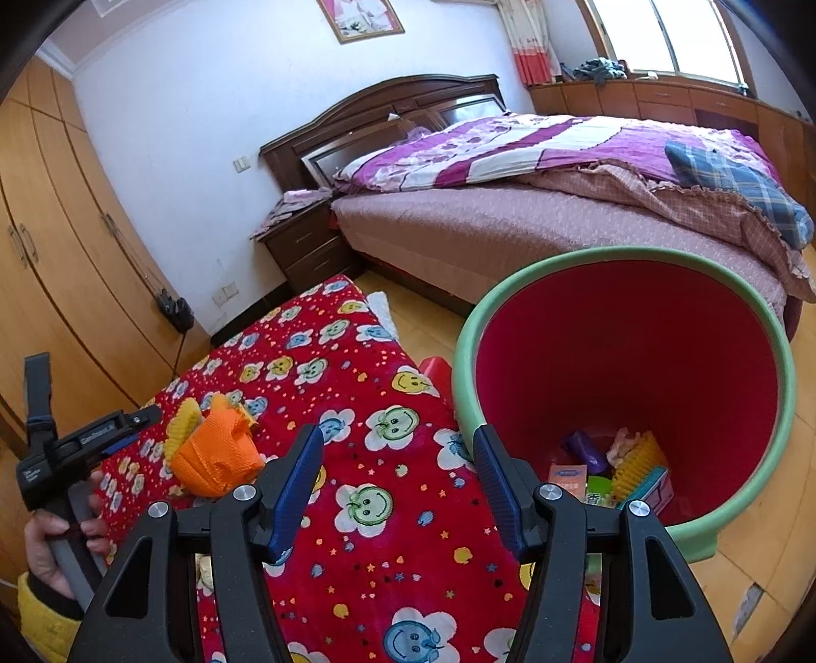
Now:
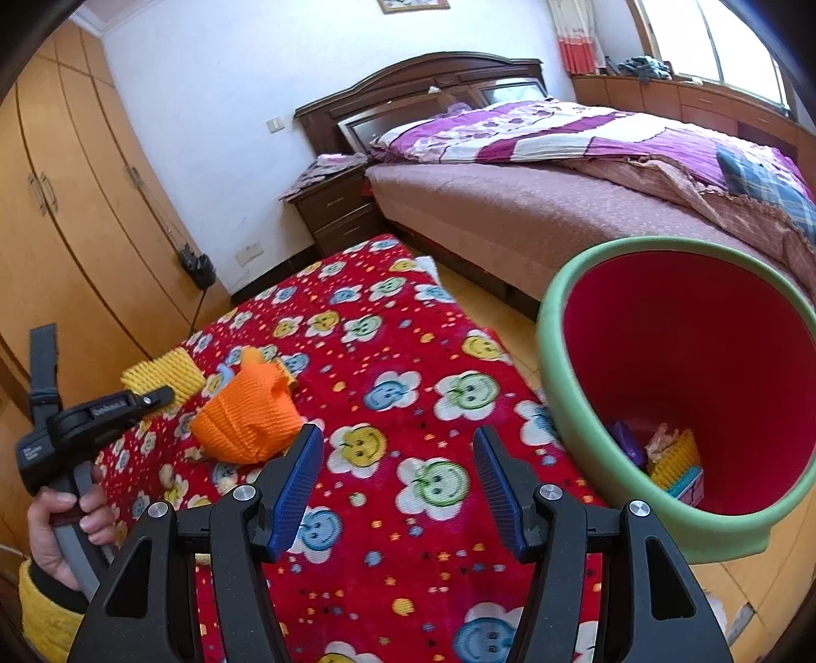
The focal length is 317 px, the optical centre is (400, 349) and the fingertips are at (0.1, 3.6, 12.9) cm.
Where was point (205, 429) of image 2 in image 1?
[182, 468]
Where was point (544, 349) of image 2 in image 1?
[456, 379]
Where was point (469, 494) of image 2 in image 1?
[393, 514]
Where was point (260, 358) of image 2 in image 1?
[227, 403]
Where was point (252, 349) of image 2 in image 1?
[221, 395]
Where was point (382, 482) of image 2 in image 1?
[323, 506]
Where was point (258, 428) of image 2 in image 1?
[223, 465]
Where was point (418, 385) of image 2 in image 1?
[352, 421]
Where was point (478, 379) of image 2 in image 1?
[401, 412]
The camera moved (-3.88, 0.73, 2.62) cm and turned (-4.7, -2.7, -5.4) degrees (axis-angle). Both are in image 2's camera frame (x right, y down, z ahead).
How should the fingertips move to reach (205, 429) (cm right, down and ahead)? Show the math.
Match in image 1: (182, 468)
Lens distortion: too large to triangulate
Estimated depth ~ 19.8 cm
Right of the camera ~ -14.6 cm
Down from the camera ~ 6.0 cm
From the fingertips = (right, down, depth) - fingertips = (-14.6, 6.0, 19.8) - (0.1, 3.6, 12.9) = (-14.7, 2.4, 6.9) cm
Between the fingers? no
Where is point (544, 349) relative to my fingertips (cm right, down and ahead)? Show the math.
Match in image 1: (456, 379)
Lens distortion: too large to triangulate
Estimated depth ~ 16.1 cm
Right of the camera ~ 7.9 cm
Down from the camera ~ 0.0 cm
From the fingertips = (right, down, depth) - fingertips = (7.9, 0.0, 16.1) - (0.1, 3.6, 12.9) = (7.8, -3.6, 3.2) cm
Between the fingers? no
